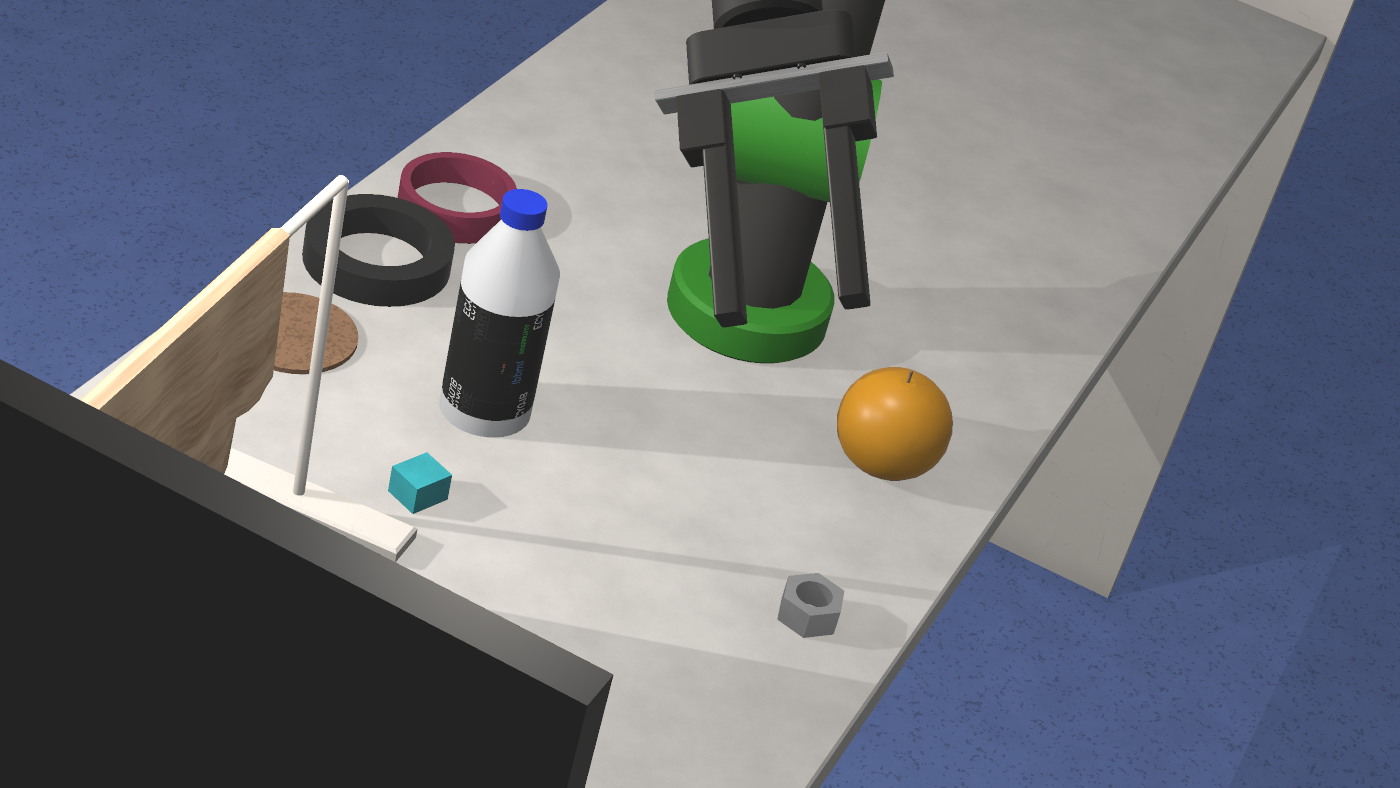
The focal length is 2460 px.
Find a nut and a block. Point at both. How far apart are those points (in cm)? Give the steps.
Nut: at (807, 614), depth ≈ 160.5 cm
Block: at (419, 483), depth ≈ 162.6 cm
Difference across the image ≈ 26.9 cm
Depth difference = 162.6 - 160.5 = 2.1 cm
Distance = √(difference across the image² + depth difference²) = √(26.9² + 2.1²) = 27.0 cm
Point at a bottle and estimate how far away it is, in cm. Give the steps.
Position in the image: (501, 322)
Edges: (457, 303), (549, 322)
Size in pixels = √((549 - 457)² + (322 - 303)²) = 94 px
Physical size ≈ 6.3 cm
Distance from the camera = focal length · physical size / size in pixels = 2460 · 6.3 / 94 = 164.9 cm
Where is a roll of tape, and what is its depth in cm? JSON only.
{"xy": [378, 277], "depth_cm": 179.5}
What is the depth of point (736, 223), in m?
1.259
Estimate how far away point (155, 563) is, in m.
0.947
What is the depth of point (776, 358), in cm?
184.5
